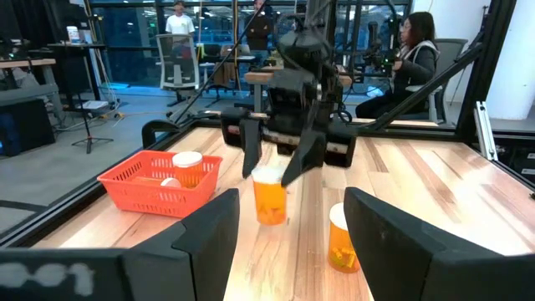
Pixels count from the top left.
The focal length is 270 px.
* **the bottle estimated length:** 8 cm.
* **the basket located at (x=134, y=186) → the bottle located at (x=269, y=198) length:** 19 cm.
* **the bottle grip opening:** 4 cm.
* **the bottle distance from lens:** 33 cm.
